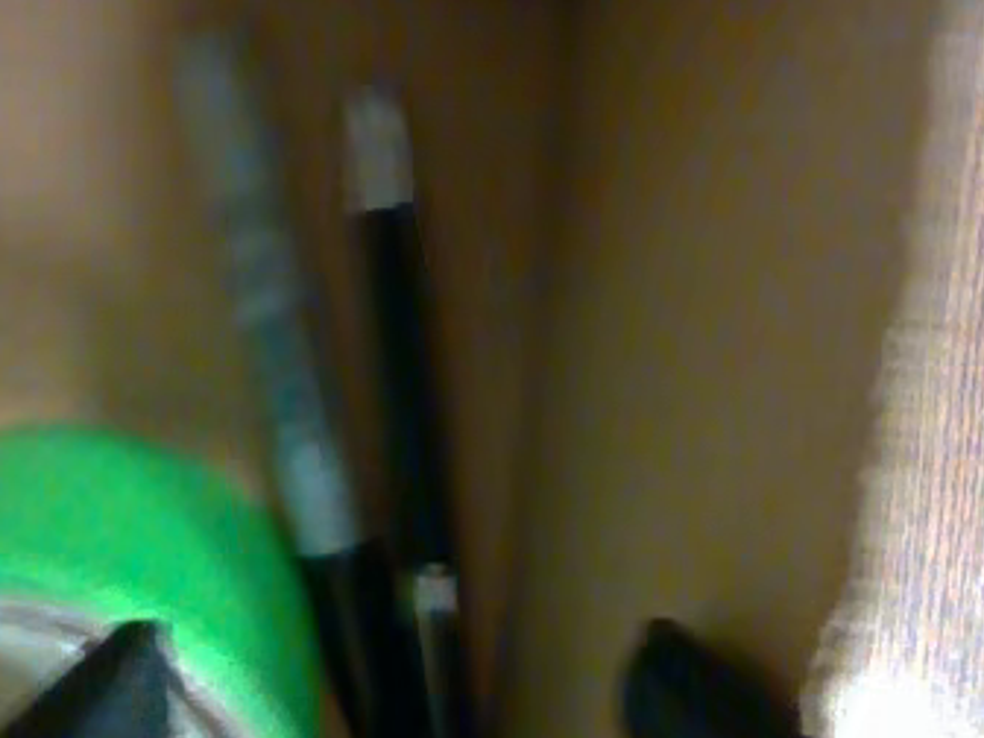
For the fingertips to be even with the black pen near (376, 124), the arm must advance 8.3 centimeters.
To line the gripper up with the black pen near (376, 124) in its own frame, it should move 0.6 centimeters left and 3.4 centimeters up.
